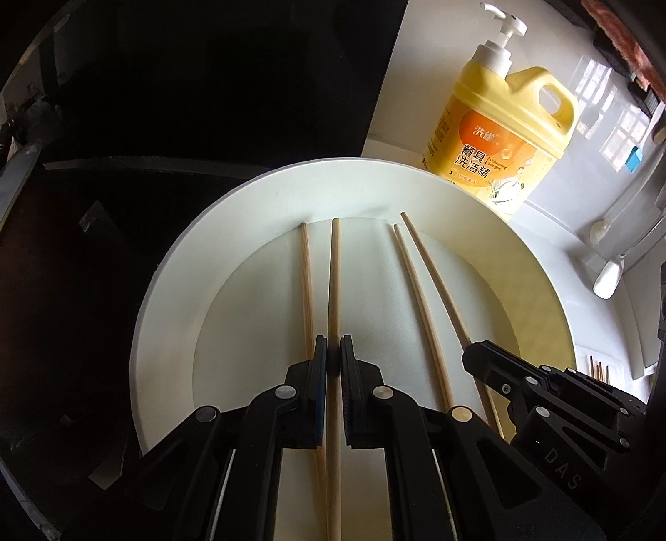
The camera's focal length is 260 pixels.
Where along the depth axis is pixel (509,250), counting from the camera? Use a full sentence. From the lens, pixel (509,250) is about 18.5 cm away.
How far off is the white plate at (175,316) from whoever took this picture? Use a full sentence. From the viewpoint of this photo, the white plate at (175,316) is 11.7 cm away.
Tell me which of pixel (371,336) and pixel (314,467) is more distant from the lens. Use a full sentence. Of pixel (371,336) and pixel (314,467), the more remote from the camera is pixel (371,336).
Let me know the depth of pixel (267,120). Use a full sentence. The distance between the camera and pixel (267,120) comes out to 20.7 cm.
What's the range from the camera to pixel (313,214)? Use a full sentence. Pixel (313,214) lies at roughly 20.0 cm from the camera.
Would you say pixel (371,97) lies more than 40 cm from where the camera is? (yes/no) no
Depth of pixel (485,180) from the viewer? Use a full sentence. The z-distance from the camera to pixel (485,180) is 21.1 cm.
